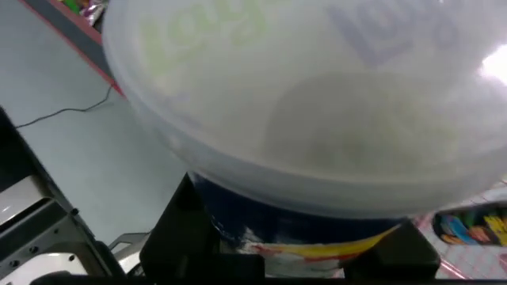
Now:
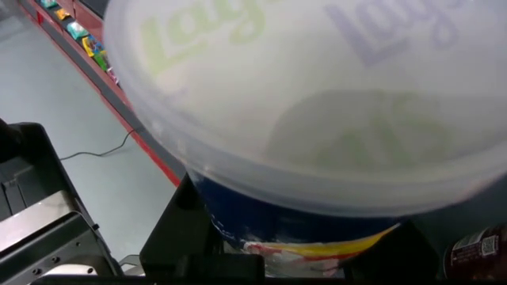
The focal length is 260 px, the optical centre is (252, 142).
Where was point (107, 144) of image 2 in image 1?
[89, 100]
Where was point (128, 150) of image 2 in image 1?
[114, 104]
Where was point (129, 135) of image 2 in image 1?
[112, 88]
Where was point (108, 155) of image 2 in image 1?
[92, 110]
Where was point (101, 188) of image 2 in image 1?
[88, 141]
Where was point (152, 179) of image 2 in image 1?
[138, 129]
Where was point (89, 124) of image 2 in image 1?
[68, 82]
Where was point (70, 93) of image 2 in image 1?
[44, 52]
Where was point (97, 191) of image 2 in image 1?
[85, 144]
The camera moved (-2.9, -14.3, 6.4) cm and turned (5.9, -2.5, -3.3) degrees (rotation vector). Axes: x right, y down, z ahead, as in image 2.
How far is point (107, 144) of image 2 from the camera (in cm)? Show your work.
Match in image 1: (89, 100)
Lens distortion: small
With the camera's turn undone = (89, 100) rotated by (-5.9, 2.5, 3.3) degrees = (108, 119)
Parallax in y = 119 - 144 = -25 px
Pixels from centre = 119 - 142 = -23 px
Depth = (focal length * move down - pixels from centre * move ahead) / parallax = (260 * (-14.3) - (-23) * 6.4) / (-25) = (-3718 - (-147.2)) / (-25) = -3570.8 / (-25) = 142.8 cm
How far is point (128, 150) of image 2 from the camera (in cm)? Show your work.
Match in image 1: (114, 104)
Lens distortion: small
With the camera's turn undone = (114, 104) rotated by (-5.9, 2.5, 3.3) degrees = (131, 124)
Parallax in y = 124 - 150 = -26 px
Pixels from centre = 124 - 142 = -18 px
Depth = (focal length * move down - pixels from centre * move ahead) / parallax = (260 * (-14.3) - (-18) * 6.4) / (-26) = (-3718 - (-115.2)) / (-26) = -3602.8 / (-26) = 138.6 cm
